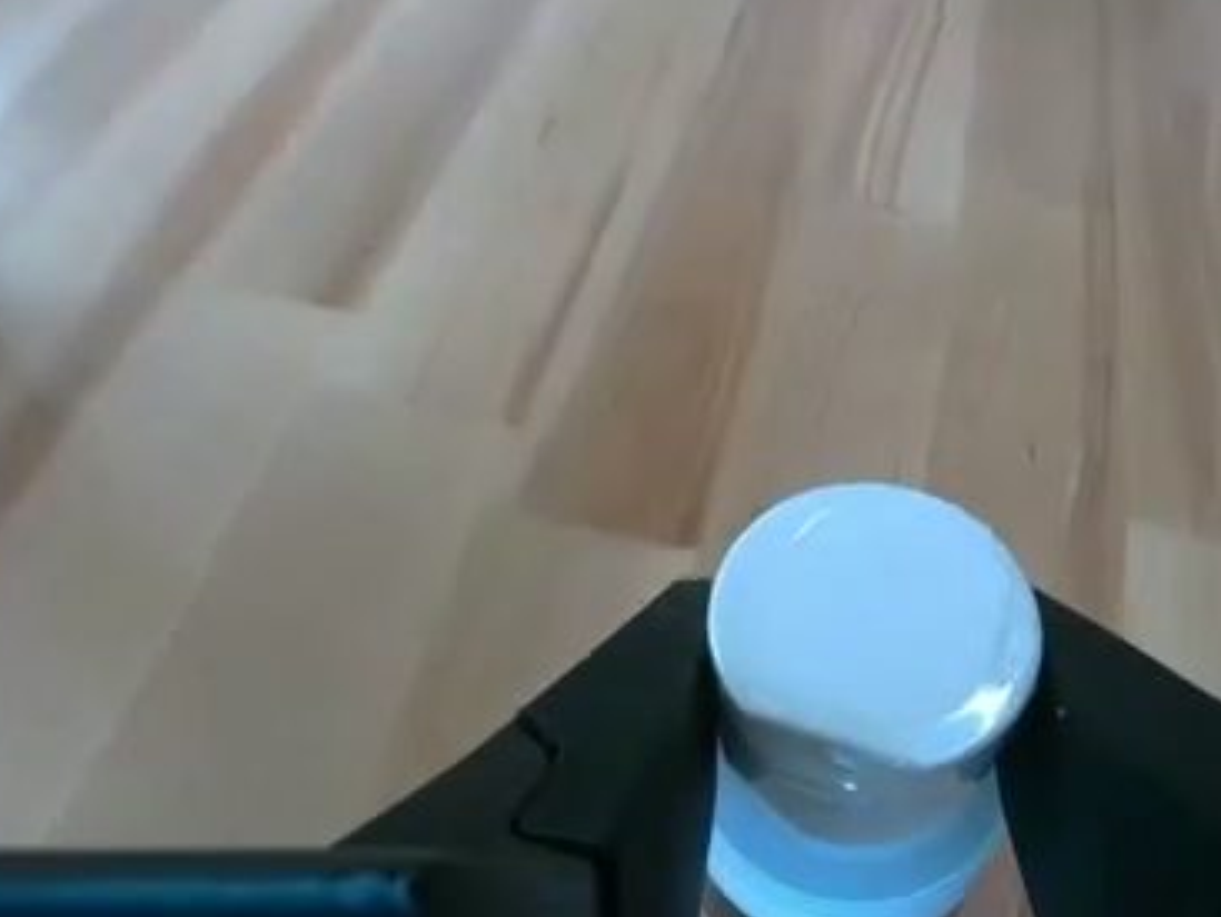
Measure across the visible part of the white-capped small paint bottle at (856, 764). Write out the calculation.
Actual size ~ 2.2 cm
Endpoints: (722, 762), (992, 768)
Size in the image = sqrt((992 - 722)**2 + (768 - 762)**2) = 270 px
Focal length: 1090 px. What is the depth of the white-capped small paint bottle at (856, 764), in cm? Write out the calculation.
Depth = focal length * actual size / size in the image = 1090 * 2.2 / 270 = 8.9 cm
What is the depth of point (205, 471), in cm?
22.1
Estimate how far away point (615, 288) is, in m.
0.26
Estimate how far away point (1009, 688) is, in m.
0.08
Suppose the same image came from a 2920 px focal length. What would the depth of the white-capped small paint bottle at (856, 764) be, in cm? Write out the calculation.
Depth = focal length * actual size / size in the image = 2920 * 2.2 / 270 = 23.8 cm
